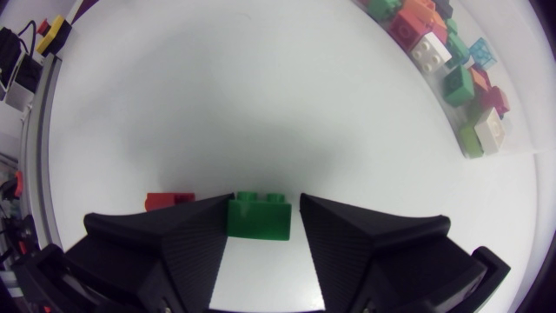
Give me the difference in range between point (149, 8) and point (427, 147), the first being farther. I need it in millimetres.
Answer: 48
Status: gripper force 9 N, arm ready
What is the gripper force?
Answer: 9 N
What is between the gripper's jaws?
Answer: A toy brick
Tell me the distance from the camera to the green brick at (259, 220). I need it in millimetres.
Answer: 91
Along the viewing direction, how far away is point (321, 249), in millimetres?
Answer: 70
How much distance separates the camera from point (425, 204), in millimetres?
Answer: 119
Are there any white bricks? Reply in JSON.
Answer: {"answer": "yes"}
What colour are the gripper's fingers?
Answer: The gripper's fingers are black.
